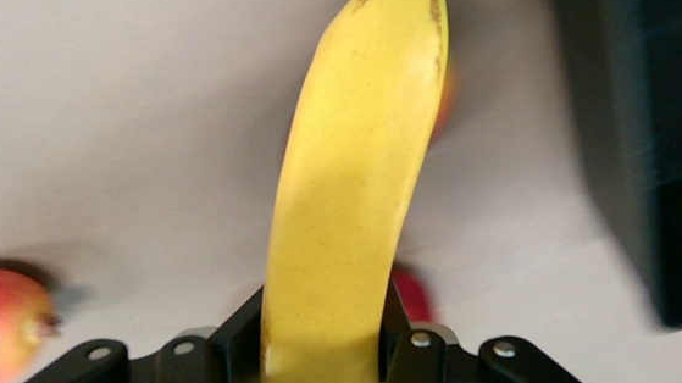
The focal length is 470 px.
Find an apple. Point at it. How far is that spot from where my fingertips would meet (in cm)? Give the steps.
Where the fingertips would meet: at (327, 302), depth ≈ 16.4 cm
Apple: at (1, 326), depth ≈ 30.6 cm
Forward = object depth - fingertip depth = 30.6 - 16.4 = 14.2 cm
Right of the fingertips ≈ -22.1 cm
Down from the fingertips ≈ 7.0 cm
Straight-line distance = √(forward² + right² + down²) = √(14.2² + (-22.1)² + 7.0²) = 27.2 cm
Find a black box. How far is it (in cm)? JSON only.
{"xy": [659, 107], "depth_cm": 30.8}
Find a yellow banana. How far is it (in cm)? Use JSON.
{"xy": [354, 190], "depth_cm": 11.1}
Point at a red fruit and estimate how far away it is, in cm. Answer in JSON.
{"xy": [412, 290], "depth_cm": 34.6}
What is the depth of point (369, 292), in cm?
11.8
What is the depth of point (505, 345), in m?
0.109
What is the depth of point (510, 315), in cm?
40.3
